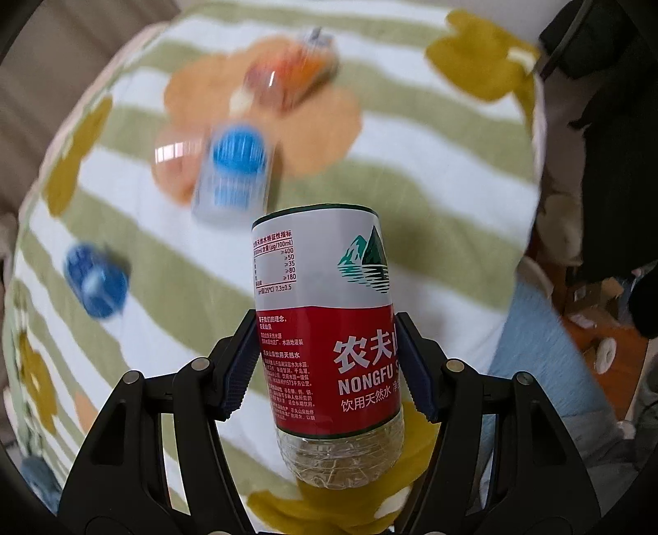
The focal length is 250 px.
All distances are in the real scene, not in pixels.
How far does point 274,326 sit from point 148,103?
1.305ft

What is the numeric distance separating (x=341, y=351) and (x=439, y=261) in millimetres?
127

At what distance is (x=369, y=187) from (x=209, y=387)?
178 millimetres

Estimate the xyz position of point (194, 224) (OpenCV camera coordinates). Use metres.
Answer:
(-0.127, -0.032, 0.217)

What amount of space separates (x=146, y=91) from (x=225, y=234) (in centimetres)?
32.2

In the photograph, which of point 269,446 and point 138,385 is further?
point 269,446

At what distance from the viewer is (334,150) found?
0.689 feet

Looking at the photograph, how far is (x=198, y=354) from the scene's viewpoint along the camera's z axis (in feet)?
0.630

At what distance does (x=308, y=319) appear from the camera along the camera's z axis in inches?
3.43

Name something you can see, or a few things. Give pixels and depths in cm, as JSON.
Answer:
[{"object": "blue-capped container", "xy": [234, 172], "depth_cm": 17.1}, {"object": "bottle", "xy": [324, 329], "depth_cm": 8.6}, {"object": "orange packet", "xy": [295, 75], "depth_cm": 19.1}]

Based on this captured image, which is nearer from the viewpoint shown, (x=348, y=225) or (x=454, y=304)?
(x=348, y=225)

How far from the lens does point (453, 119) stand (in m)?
0.204

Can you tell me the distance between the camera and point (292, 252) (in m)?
0.092

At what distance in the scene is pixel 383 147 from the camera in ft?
0.674

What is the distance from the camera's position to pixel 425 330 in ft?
0.574

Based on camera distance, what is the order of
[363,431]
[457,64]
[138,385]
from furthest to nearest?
[457,64], [363,431], [138,385]

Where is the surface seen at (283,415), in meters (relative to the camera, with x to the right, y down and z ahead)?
(-0.019, 0.064, 0.089)

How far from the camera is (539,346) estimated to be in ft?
0.768
